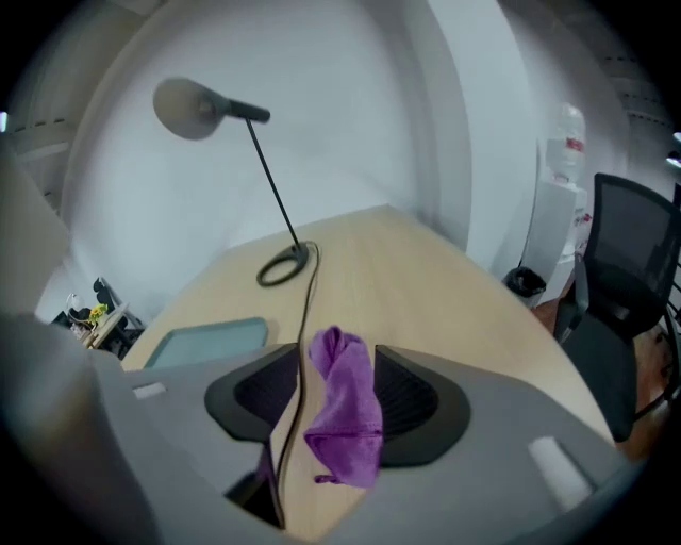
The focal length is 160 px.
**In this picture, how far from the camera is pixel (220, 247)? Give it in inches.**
34.2 in.

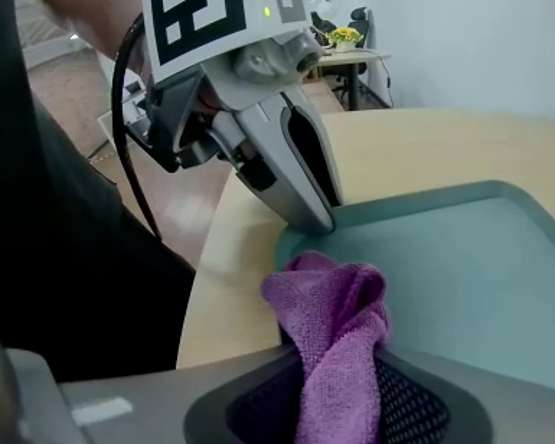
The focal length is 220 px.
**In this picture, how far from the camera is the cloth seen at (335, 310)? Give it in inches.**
3.5 in.

